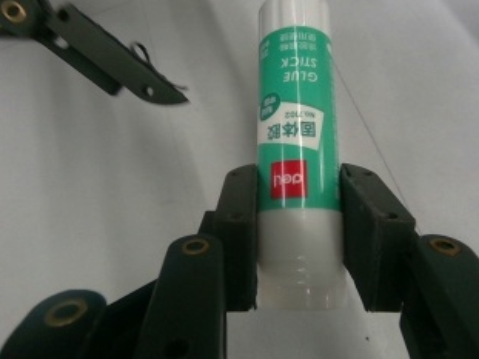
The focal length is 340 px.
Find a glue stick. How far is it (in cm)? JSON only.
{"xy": [299, 216], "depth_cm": 7.8}
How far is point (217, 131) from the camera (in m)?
0.171
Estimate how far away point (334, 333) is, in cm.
13.2
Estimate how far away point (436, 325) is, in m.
0.061
